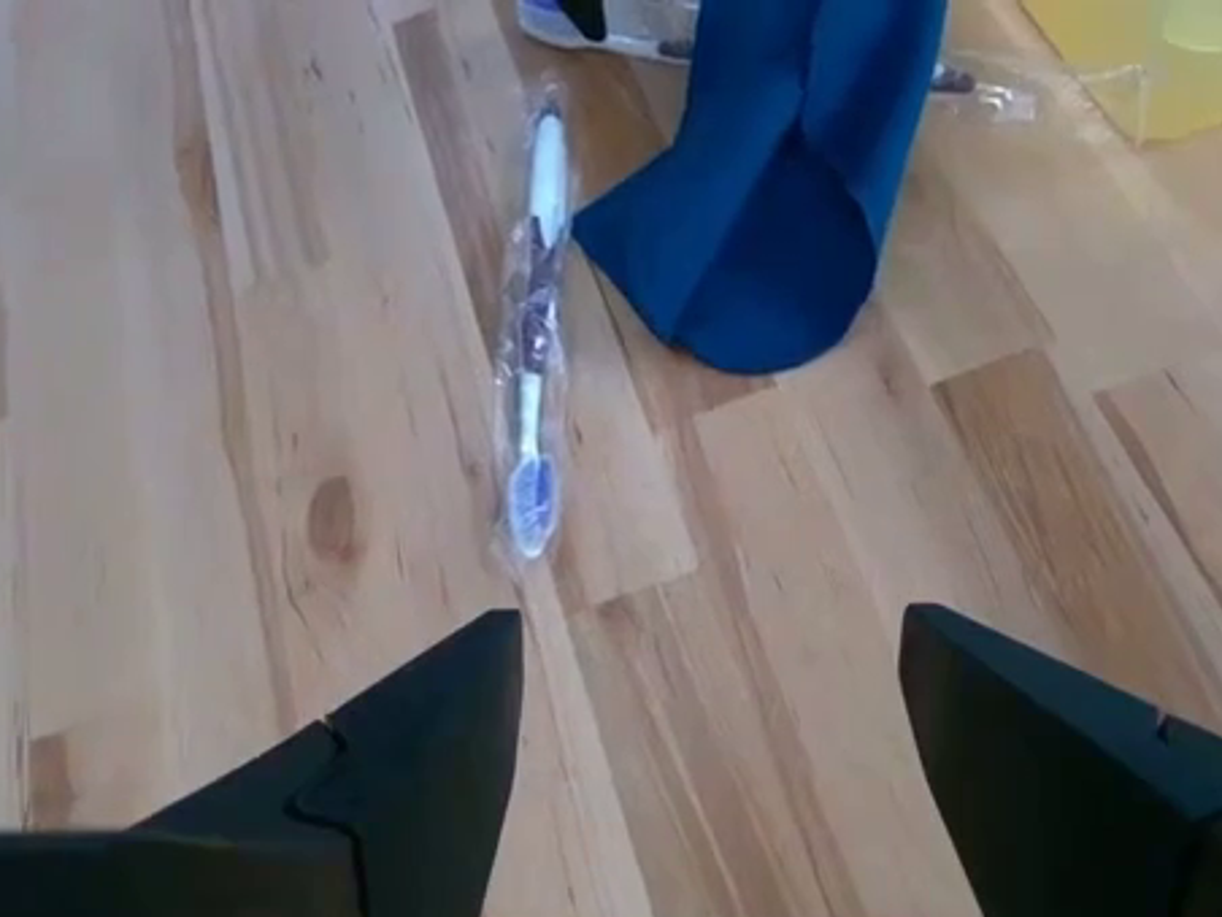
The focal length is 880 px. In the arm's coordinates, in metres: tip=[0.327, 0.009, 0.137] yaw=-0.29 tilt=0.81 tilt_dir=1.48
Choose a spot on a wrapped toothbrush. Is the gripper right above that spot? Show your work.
Wrapped toothbrush: pixel (533, 382)
Where the gripper would land: (790, 773)
Offset right in the picture ≈ -0.076 m
Offset up in the picture ≈ 0.125 m
Picture right, in the arm's axes = (cos(yaw), sin(yaw)) = (cos(-0.29), sin(-0.29)) = (0.958, -0.286)
Picture up, in the arm's axes = (-sin(yaw), cos(yaw)) = (0.286, 0.958)
Move = offset right · picture right + offset up · picture up = -0.076 · (0.958, -0.286) + 0.125 · (0.286, 0.958) = (-0.037, 0.141) m
New position = tip + move = (0.327, 0.009) + (-0.037, 0.141) = (0.290, 0.150) m
Length of the move = √((-0.037)² + 0.141²) = 0.146 m
Lined up (within 0.02 m)? 0.146 ≥ 0.02, so no
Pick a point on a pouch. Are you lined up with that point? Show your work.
Pouch: pixel (777, 190)
Where the gripper would land: (790, 773)
Offset right in the picture ≈ 0.009 m
Offset up in the picture ≈ 0.187 m
Picture right, in the arm's axes = (cos(yaw), sin(yaw)) = (cos(-0.29), sin(-0.29)) = (0.958, -0.286)
Picture up, in the arm's axes = (-sin(yaw), cos(yaw)) = (0.286, 0.958)
Move = offset right · picture right + offset up · picture up = 0.009 · (0.958, -0.286) + 0.187 · (0.286, 0.958) = (0.062, 0.177) m
New position = tip + move = (0.327, 0.009) + (0.062, 0.177) = (0.389, 0.186) m
Length of the move = √(0.062² + 0.177²) = 0.188 m
Lined up (within 0.02 m)? 0.188 ≥ 0.02, so no
